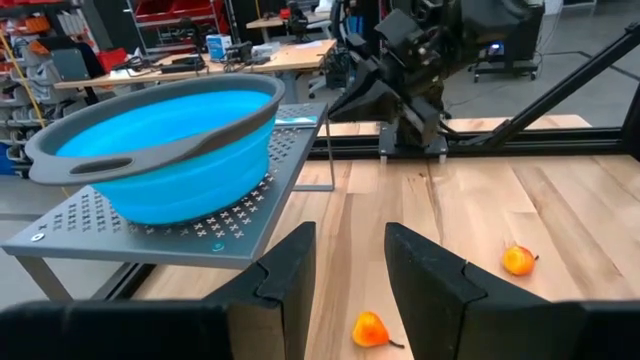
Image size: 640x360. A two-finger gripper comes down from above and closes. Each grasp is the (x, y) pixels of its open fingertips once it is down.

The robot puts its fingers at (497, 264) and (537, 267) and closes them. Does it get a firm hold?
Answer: Yes

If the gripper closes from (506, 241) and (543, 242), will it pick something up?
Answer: No

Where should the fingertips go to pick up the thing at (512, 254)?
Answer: [[492, 257], [542, 274]]

